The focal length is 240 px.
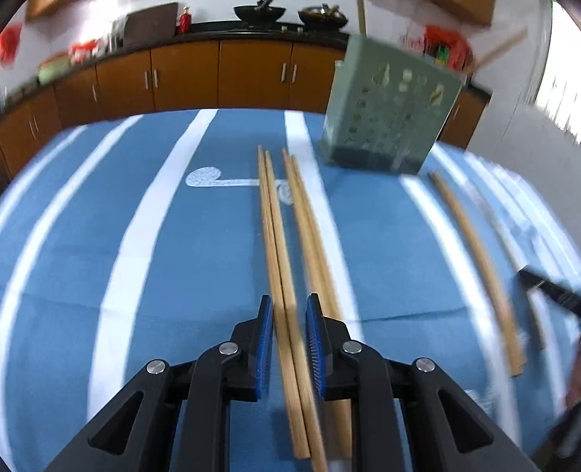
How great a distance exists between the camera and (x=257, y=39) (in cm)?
91.0

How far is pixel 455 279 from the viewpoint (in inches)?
6.47

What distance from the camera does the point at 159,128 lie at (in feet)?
0.896

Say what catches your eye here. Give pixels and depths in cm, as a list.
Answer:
- green perforated utensil holder (391,105): 19.6 cm

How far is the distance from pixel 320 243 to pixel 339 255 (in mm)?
16

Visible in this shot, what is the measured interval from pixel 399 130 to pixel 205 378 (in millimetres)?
264

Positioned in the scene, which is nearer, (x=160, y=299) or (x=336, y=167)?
(x=160, y=299)

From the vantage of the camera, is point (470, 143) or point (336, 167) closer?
point (336, 167)

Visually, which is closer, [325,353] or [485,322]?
[325,353]

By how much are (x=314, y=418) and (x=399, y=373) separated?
53 mm

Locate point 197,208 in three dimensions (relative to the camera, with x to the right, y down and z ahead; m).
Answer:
(-0.074, -0.022, 0.179)

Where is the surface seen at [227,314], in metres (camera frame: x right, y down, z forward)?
(-0.035, 0.044, 0.126)

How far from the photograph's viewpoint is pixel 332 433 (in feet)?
0.284

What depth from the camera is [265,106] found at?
1.224 metres

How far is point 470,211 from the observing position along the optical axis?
0.242m

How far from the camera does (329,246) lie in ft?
0.559

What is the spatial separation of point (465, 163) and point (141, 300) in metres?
0.527

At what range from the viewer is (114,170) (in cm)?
20.3
